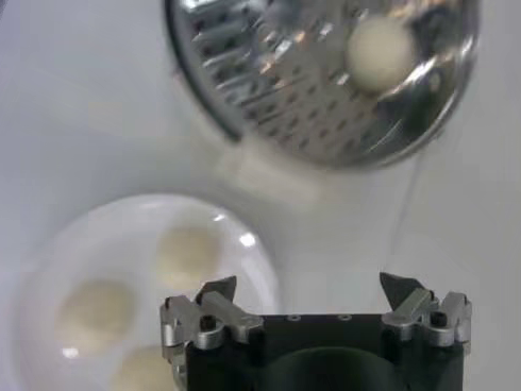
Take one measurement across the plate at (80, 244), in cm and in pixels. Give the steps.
Real span ≈ 30.2 cm
Opposite edges: (19, 292), (275, 292)
Span in the image = 275 - 19 = 256 px
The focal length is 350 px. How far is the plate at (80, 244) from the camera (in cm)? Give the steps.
Distance = focal length · real span / span in the image = 350 · 30.2 / 256 = 41.3 cm
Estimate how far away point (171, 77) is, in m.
0.441
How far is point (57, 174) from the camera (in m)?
0.402
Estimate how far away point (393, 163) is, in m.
0.337
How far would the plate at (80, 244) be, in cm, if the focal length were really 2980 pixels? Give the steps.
Distance = focal length · real span / span in the image = 2980 · 30.2 / 256 = 351.5 cm
